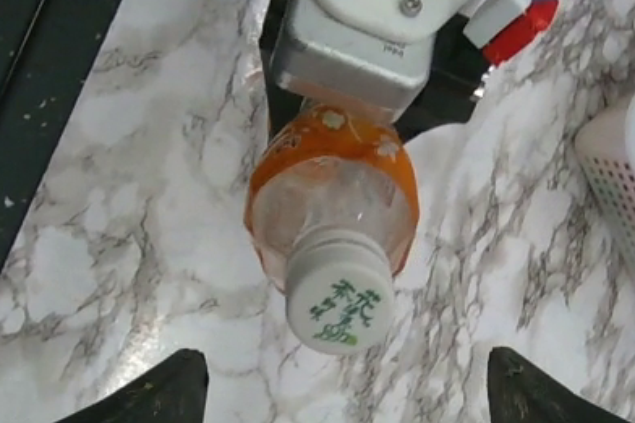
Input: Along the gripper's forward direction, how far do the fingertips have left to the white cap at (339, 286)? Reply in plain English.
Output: Depth-wise, along the approach, the white cap at (339, 286) lies in front of the fingers by 2.9 cm.
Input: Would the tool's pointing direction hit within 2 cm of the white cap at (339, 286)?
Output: yes
